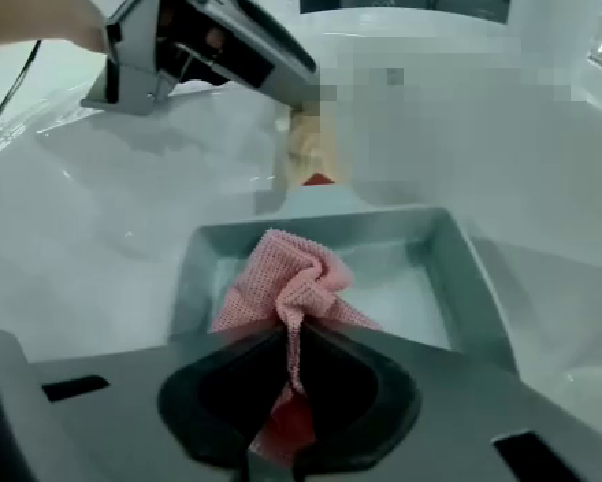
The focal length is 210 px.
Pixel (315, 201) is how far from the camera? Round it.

The depth is 5 in.

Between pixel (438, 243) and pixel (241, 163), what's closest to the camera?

Should be pixel (438, 243).

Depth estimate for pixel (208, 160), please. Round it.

The camera is 7 in from pixel (208, 160).

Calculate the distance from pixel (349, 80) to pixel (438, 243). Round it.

Looks like 6 in.

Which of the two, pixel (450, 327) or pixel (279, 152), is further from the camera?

Pixel (279, 152), it's more distant.

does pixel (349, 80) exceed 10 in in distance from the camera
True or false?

false

